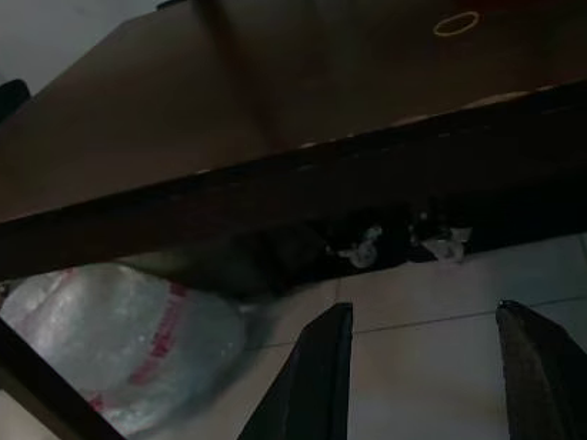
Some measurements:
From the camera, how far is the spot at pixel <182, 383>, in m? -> It's 1.280 meters away.
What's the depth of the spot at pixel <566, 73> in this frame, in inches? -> Somewhere near 12.5 inches.
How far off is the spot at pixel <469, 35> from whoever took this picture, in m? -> Looks like 0.422 meters.
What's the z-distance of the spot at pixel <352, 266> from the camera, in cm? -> Somewhere near 143.7 centimeters.
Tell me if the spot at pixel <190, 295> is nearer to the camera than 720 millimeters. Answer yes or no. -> no
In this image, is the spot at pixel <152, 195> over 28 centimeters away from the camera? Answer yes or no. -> yes
